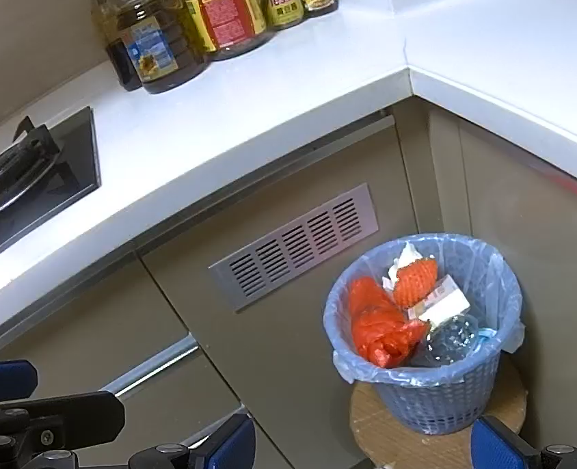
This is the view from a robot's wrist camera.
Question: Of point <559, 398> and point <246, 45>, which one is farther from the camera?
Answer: point <246, 45>

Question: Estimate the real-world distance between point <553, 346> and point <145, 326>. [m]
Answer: 0.511

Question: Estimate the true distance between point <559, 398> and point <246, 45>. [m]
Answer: 0.728

